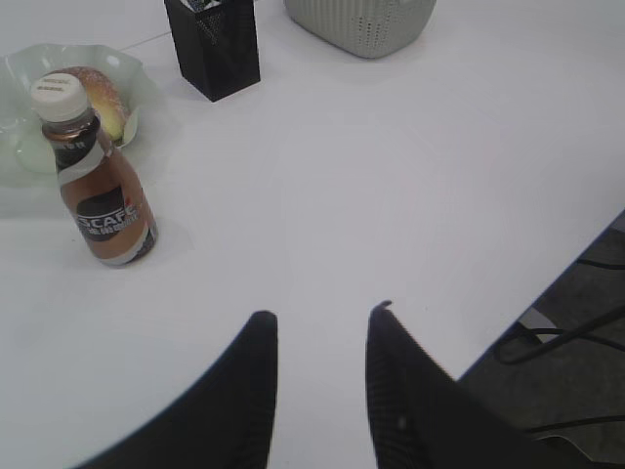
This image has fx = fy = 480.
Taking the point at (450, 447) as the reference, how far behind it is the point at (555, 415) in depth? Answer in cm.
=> About 106.1cm further away.
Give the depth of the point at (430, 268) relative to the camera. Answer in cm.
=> The point at (430, 268) sits about 42.8cm away.
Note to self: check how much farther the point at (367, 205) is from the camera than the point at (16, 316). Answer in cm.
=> Approximately 8.1cm.
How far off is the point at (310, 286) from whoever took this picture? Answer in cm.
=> Roughly 41.2cm from the viewpoint.
